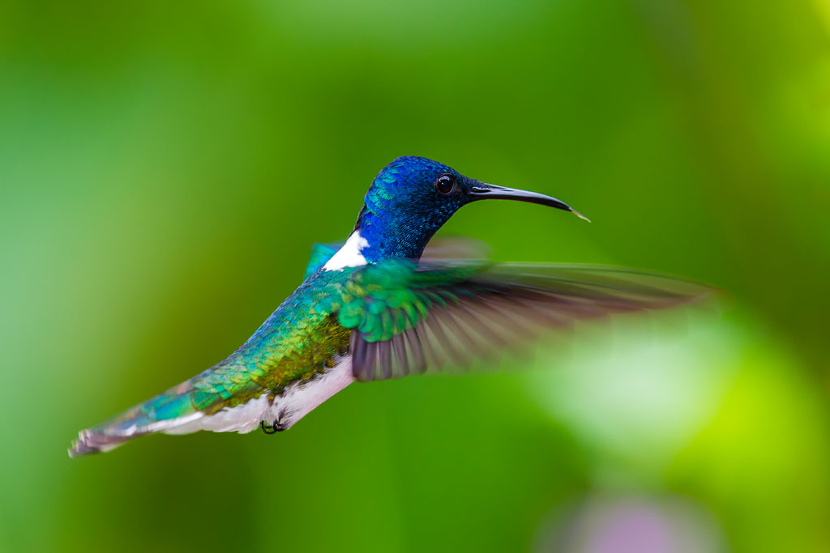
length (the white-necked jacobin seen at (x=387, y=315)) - 126 mm
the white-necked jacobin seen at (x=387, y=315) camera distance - 228 mm
